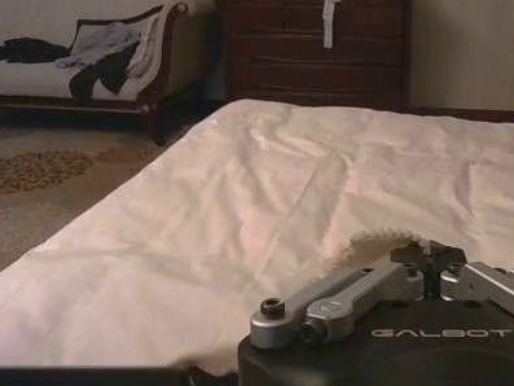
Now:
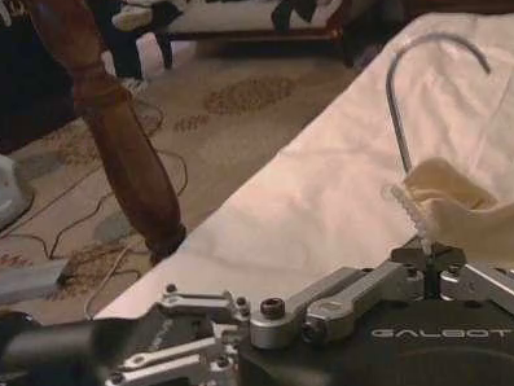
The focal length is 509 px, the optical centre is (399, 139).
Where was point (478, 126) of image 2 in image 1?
[273, 223]
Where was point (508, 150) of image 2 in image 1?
[299, 251]
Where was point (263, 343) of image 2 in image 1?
on the gripper
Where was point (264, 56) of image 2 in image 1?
[58, 127]
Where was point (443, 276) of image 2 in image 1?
on the gripper
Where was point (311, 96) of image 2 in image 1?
[109, 176]
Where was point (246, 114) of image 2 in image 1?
[20, 194]
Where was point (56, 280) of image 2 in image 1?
out of view
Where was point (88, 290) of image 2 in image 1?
out of view
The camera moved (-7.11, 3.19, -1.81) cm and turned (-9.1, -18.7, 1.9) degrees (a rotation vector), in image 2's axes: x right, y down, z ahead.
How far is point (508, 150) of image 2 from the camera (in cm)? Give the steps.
Match in image 1: (299, 251)
Lens distortion: small
With the camera's turn undone = (299, 251) rotated by (9.1, 18.7, -1.9) degrees = (470, 168)
Parallax in x = 470 - 508 = -38 px
Pixels from centre = 470 - 399 = 71 px
Depth = (focal length × move right - pixels from centre × move ahead) / parallax = (509 × (-7.11) - 71 × (-1.81)) / (-38) = (-3618.99 - (-128.51)) / (-38) = -3490.48 / (-38) = 91.9 cm
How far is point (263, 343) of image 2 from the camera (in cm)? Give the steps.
Match in image 1: it moves with the camera, so can't triangulate
Depth ≈ 11.0 cm
